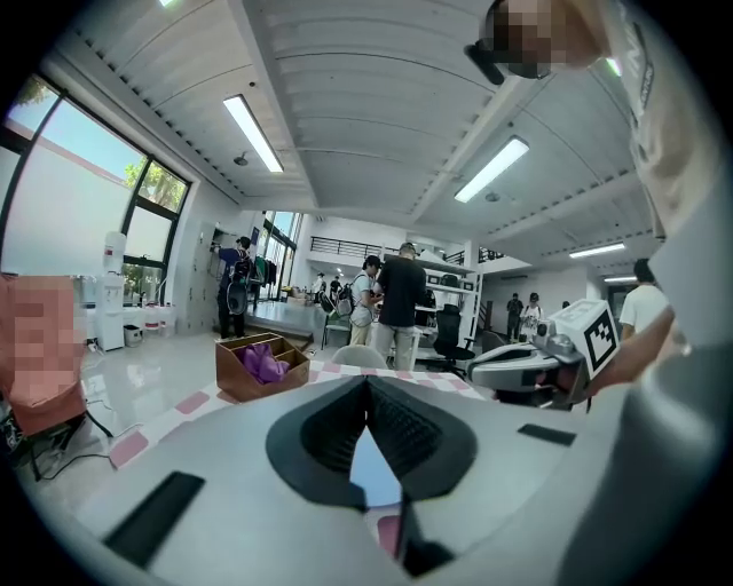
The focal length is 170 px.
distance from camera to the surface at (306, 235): 5299 millimeters
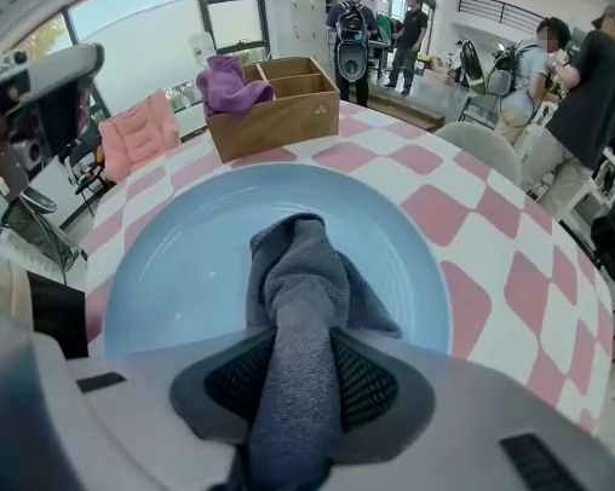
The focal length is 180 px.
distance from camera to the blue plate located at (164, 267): 141 millimeters
